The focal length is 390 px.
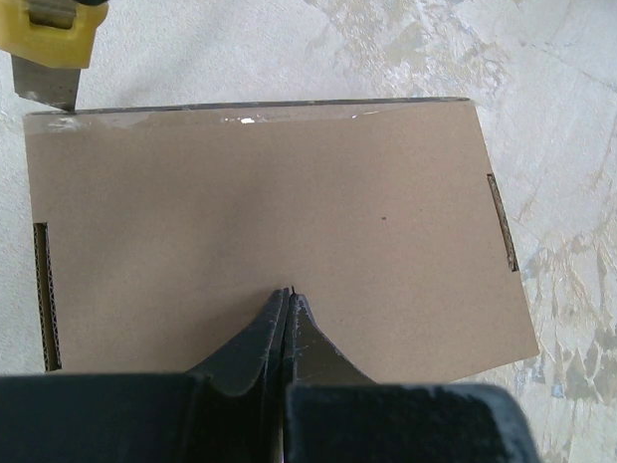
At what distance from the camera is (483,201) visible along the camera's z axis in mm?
187

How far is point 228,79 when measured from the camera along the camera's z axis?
20.1 cm

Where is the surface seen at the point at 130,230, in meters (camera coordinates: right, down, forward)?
(-0.065, 0.000, 0.141)

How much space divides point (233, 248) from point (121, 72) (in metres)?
0.109

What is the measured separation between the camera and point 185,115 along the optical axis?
0.156 metres

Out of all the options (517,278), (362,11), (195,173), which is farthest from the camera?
(362,11)

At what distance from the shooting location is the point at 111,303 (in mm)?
135

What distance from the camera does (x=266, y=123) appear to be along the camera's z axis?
16.4 cm

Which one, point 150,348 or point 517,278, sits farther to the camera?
point 517,278

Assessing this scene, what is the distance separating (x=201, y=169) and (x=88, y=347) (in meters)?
0.075

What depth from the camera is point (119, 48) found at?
7.39 inches

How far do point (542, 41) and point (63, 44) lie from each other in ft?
0.985

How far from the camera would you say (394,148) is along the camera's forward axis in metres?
0.179

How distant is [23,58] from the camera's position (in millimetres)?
110

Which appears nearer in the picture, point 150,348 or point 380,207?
point 150,348

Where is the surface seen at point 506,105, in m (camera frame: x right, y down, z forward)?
(0.129, -0.083, 0.252)

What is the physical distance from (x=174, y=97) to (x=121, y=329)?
0.115 metres

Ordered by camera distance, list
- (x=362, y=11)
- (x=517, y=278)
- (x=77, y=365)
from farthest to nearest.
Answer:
1. (x=362, y=11)
2. (x=517, y=278)
3. (x=77, y=365)

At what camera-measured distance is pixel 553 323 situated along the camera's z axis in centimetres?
22.8

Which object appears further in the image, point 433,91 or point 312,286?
point 433,91

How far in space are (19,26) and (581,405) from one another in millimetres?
306

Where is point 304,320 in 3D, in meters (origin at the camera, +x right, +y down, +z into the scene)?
(-0.001, 0.025, 0.111)

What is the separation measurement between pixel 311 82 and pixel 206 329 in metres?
0.144
